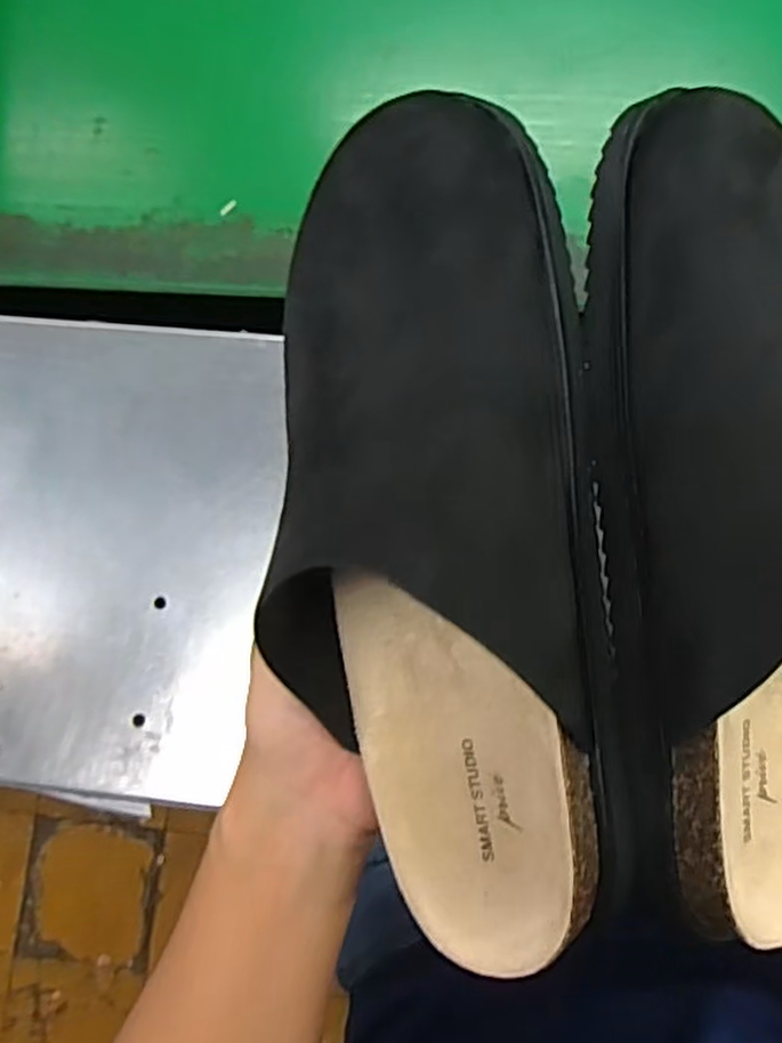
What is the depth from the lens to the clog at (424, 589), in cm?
22.3
